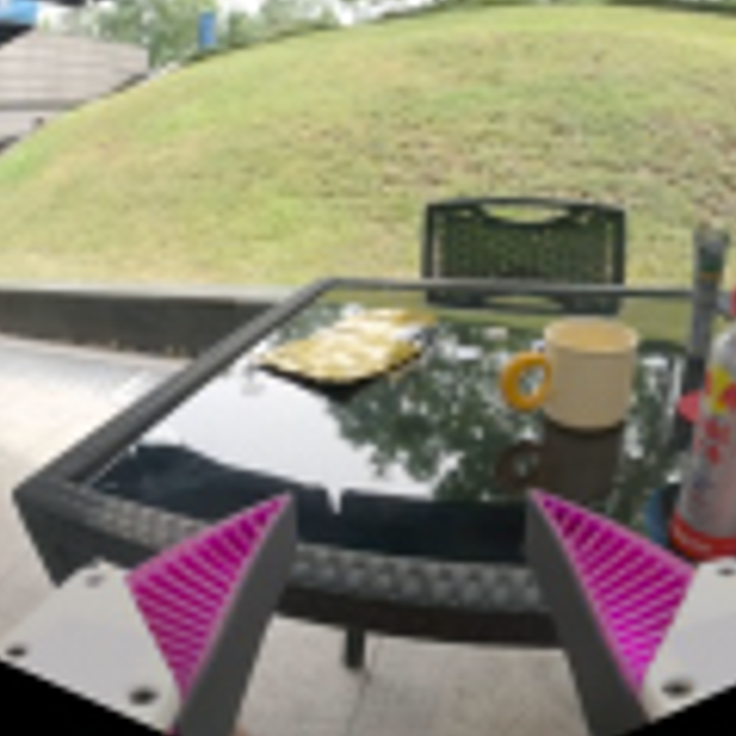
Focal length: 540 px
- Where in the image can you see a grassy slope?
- (448, 108)
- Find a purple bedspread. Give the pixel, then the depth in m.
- not visible
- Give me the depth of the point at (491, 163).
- approximately 3.49 m
